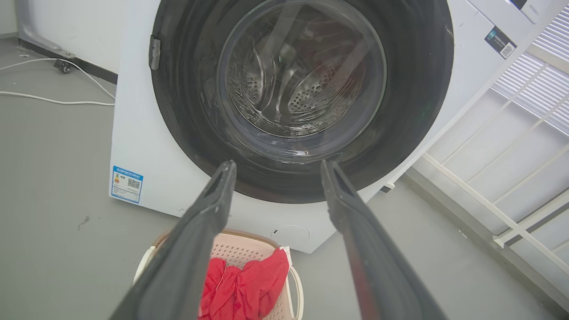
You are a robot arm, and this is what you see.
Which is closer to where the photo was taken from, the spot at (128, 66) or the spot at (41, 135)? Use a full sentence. Of the spot at (128, 66) and the spot at (41, 135), the shallower in depth is the spot at (128, 66).
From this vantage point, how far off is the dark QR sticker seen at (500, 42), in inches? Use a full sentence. From the lens, the dark QR sticker seen at (500, 42) is about 14.0 inches away.
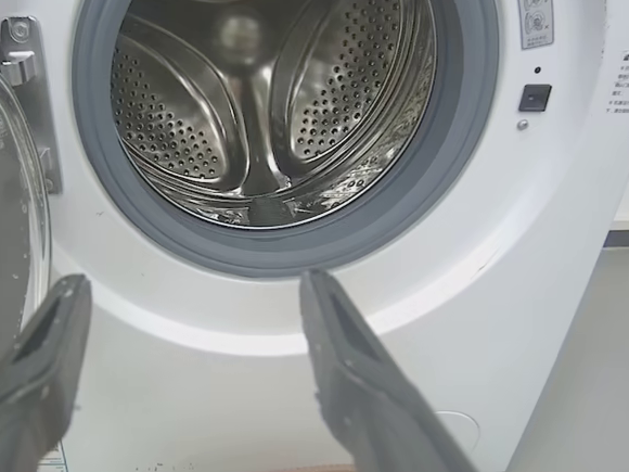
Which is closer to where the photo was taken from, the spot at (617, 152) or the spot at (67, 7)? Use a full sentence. Of the spot at (617, 152) and the spot at (67, 7), the shallower in depth is the spot at (67, 7).
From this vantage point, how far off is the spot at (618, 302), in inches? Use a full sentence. From the lens, the spot at (618, 302) is about 44.7 inches away.
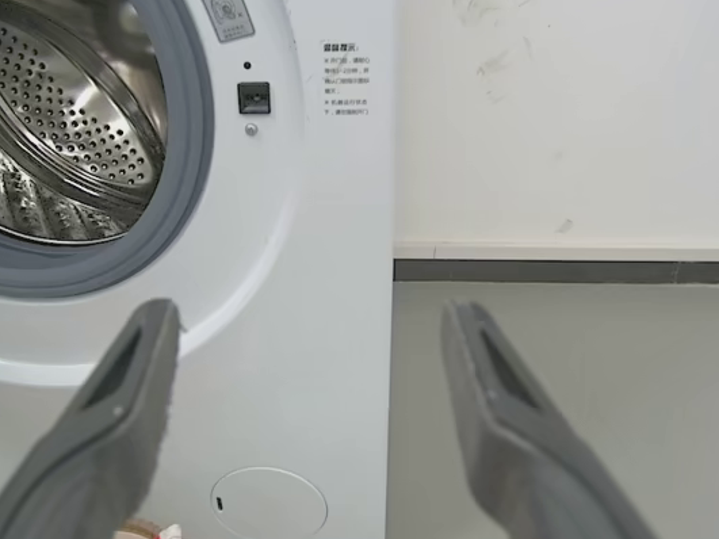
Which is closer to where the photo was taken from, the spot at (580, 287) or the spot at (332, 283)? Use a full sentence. Of the spot at (580, 287) and the spot at (332, 283), the shallower in depth is the spot at (332, 283).
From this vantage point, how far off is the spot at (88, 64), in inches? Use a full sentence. From the lens, the spot at (88, 64) is about 32.6 inches away.
